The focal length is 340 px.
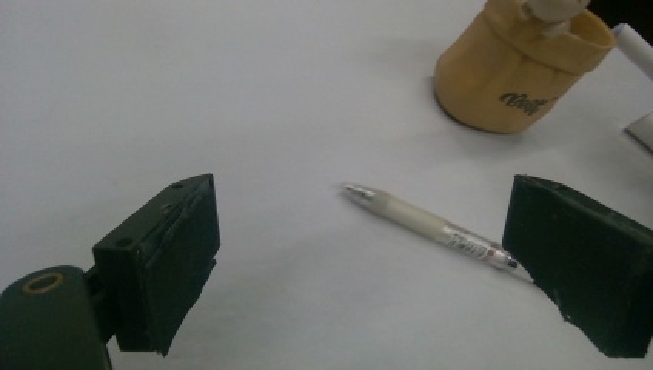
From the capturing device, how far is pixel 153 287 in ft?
0.207

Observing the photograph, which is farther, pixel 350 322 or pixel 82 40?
pixel 82 40

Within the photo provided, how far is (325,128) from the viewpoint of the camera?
19.8 centimetres

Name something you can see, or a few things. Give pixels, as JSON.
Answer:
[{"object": "clear pen", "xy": [431, 227]}]

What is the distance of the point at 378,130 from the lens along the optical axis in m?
0.210

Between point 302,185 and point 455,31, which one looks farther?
point 455,31

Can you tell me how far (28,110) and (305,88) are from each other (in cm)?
13.9

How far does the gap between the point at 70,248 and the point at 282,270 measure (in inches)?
3.09

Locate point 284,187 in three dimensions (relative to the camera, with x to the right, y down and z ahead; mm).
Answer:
(-21, 1, 164)

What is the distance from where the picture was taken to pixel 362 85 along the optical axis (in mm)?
233

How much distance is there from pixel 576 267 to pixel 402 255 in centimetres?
9.2

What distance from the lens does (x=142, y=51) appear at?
190mm

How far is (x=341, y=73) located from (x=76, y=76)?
15.4 centimetres

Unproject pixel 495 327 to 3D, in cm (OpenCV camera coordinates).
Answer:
(7.8, 6.6, 15.3)

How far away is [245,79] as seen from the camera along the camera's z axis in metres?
0.202

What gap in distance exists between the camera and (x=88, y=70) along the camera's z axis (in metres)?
0.171

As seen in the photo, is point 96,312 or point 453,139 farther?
point 453,139

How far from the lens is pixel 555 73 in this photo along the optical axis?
7.83 inches
